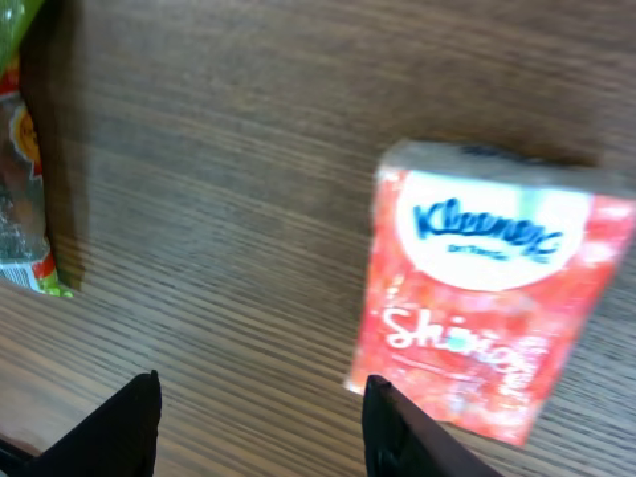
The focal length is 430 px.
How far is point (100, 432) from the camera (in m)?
0.07
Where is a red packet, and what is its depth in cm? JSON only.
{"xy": [505, 229], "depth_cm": 9.1}
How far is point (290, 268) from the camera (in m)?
0.15
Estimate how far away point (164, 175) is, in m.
0.15
